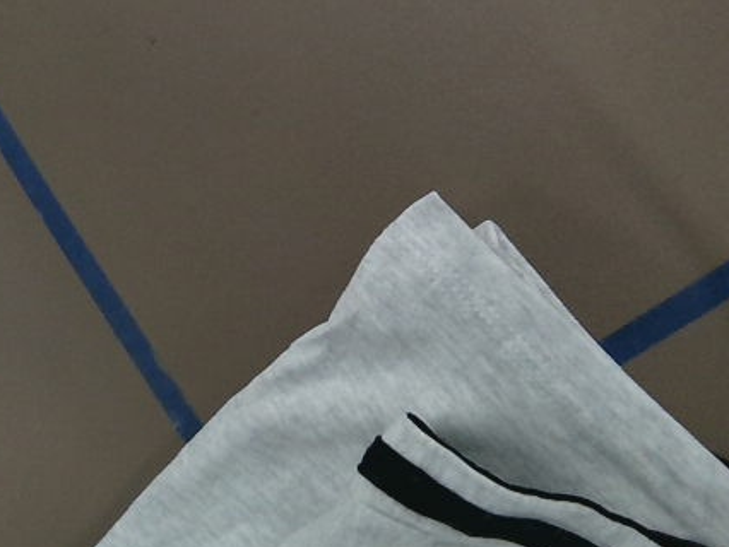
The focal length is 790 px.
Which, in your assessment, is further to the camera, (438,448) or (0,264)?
(0,264)

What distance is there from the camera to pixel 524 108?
0.260 metres

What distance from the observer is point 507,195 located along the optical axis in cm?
26.1

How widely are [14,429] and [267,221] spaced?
136mm

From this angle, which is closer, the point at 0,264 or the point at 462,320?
the point at 462,320

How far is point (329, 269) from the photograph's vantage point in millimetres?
277

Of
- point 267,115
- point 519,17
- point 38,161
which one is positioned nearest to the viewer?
point 519,17

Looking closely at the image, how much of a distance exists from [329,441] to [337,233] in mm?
72

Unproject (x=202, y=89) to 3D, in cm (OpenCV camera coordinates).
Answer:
(-6.0, -6.8, 29.1)

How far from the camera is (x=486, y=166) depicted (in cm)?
26.3

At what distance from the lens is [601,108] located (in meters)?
0.254

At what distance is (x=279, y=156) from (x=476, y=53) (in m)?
0.075

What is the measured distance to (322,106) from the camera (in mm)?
279

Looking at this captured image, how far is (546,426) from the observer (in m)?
0.247

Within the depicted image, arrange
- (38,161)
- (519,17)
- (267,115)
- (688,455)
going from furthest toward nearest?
(38,161) > (267,115) > (519,17) > (688,455)

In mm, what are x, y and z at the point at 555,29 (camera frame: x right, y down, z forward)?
(61, -78, 260)

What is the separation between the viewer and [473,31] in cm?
26.6

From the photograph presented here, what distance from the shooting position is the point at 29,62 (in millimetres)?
308

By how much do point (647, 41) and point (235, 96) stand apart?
0.139 metres

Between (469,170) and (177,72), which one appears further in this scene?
(177,72)

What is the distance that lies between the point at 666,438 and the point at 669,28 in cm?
12.5

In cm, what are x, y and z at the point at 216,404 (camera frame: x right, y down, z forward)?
(-5.5, 4.8, 28.8)

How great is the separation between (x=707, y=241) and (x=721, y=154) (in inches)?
1.03
